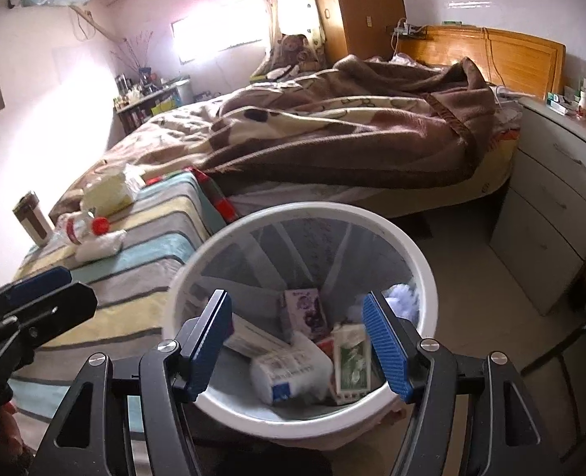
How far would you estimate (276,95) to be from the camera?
823mm

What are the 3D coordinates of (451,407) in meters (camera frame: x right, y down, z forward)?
(0.040, 0.044, 0.045)

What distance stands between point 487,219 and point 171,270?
1.145 meters

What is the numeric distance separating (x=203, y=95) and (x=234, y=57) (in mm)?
523

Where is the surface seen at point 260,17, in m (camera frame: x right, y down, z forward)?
(-0.338, -2.212, 1.825)

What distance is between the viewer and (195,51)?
1.970 m

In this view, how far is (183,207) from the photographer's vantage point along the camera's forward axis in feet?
1.216

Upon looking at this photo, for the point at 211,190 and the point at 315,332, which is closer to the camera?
the point at 315,332

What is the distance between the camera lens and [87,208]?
39.6 centimetres

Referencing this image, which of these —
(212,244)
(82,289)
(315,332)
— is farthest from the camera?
(315,332)

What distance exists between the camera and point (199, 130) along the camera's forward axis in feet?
2.935

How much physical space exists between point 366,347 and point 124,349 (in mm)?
236

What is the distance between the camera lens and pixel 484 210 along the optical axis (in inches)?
35.51

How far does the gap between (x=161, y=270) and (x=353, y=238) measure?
224mm

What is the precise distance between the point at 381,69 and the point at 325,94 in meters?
0.258

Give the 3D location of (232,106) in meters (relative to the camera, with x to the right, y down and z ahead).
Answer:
(-0.218, -0.470, 0.814)

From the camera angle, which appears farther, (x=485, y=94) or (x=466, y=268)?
(x=466, y=268)

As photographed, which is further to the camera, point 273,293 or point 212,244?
point 273,293

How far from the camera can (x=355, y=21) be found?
4.423 ft

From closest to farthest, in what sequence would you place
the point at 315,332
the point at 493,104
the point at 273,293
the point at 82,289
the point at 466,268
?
1. the point at 82,289
2. the point at 315,332
3. the point at 273,293
4. the point at 493,104
5. the point at 466,268

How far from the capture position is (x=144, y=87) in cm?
188.8

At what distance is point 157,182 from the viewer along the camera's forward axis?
470 millimetres

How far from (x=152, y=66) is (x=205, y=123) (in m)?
2.002
